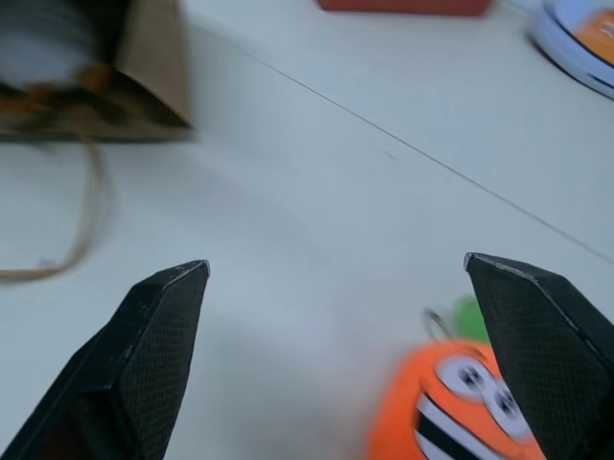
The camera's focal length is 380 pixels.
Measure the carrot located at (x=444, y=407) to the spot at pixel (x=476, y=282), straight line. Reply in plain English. distance from the carrot located at (x=444, y=407) to the spot at pixel (x=476, y=282) is roughly 7.6 cm
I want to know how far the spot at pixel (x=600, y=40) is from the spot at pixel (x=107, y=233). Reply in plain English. A straight line from the spot at pixel (x=600, y=40) to the spot at pixel (x=107, y=233) would be 50.5 cm long.
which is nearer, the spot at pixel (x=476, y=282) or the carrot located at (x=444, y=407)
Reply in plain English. The nearer to the camera, of the spot at pixel (x=476, y=282) and the carrot located at (x=444, y=407), is the spot at pixel (x=476, y=282).
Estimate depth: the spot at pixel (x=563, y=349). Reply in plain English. The z-distance from the camera to the spot at pixel (x=563, y=349) is 6.5 cm.
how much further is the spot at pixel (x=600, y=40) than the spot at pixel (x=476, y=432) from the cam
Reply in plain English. The difference in camera distance, the spot at pixel (x=600, y=40) minus the spot at pixel (x=476, y=432), is 25.6 cm.
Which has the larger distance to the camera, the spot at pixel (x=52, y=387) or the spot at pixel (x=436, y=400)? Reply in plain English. Of the spot at pixel (x=52, y=387) and the spot at pixel (x=436, y=400), the one sitting further away is the spot at pixel (x=436, y=400).
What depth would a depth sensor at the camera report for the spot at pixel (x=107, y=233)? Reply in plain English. Looking through the camera, the spot at pixel (x=107, y=233) is about 19.5 cm away.
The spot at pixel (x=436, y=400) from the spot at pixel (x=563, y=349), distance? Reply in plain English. The Euclidean distance from the spot at pixel (x=436, y=400) to the spot at pixel (x=563, y=349) measures 9.7 cm.
